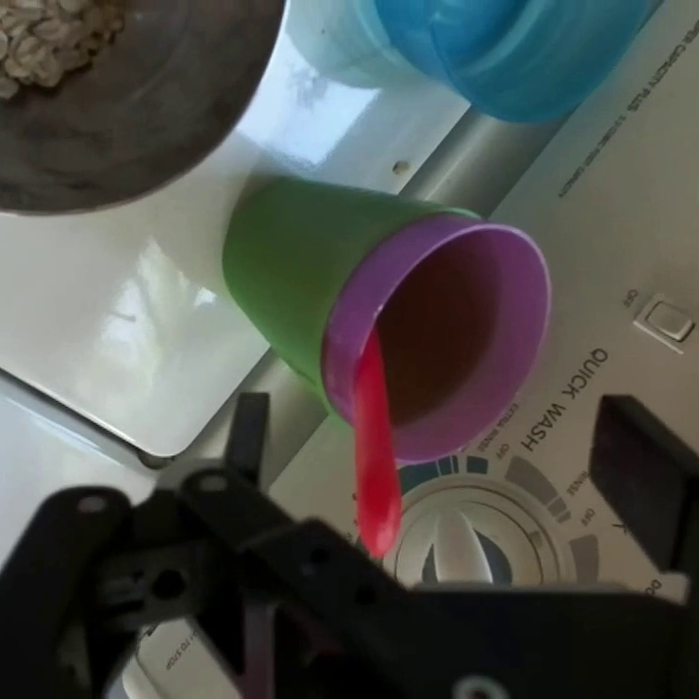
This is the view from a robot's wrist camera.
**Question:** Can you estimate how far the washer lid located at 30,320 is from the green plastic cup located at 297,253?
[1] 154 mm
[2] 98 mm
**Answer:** 2

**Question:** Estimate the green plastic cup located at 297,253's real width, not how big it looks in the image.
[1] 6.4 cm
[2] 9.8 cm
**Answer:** 1

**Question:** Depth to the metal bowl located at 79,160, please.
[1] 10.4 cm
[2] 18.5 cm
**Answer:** 2

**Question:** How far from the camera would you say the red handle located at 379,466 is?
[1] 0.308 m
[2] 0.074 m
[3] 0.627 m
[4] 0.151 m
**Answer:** 4

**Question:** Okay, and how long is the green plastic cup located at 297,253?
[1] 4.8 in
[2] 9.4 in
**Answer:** 1

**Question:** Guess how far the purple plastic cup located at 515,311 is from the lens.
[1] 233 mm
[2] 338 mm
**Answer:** 1

